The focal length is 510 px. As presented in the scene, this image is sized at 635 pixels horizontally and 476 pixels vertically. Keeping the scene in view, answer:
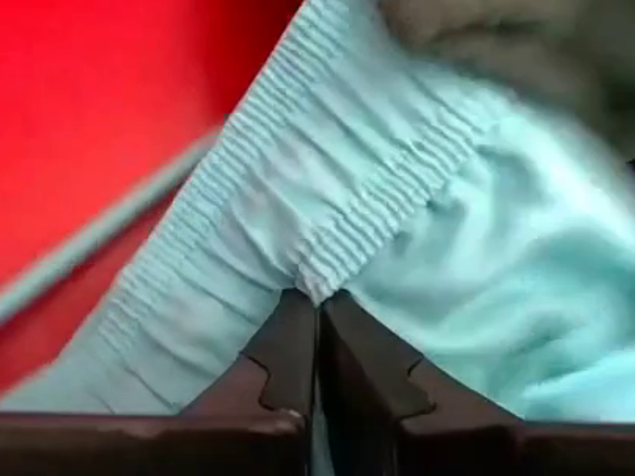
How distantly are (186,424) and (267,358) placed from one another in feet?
0.126

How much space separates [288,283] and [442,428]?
58mm

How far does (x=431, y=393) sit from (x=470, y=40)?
7.1cm

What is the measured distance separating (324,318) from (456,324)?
3.3cm

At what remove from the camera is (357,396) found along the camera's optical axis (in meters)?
0.074

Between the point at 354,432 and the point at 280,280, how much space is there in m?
0.042

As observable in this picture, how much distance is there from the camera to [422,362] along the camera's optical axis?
0.075 metres

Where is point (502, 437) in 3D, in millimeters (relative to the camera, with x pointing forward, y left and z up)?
(40, -14, -15)

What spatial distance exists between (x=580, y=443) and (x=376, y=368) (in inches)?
1.43

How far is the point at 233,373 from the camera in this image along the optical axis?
6.8 centimetres

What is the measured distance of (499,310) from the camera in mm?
110

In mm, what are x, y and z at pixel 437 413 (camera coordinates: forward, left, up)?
(61, -14, -20)

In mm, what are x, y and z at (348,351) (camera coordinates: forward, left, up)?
(78, -4, -17)

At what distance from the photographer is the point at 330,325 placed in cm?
8.8

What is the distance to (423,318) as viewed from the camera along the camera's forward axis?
11.0 centimetres

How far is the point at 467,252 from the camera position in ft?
0.353

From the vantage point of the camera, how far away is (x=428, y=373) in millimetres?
71

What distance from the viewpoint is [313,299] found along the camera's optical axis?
0.330 feet
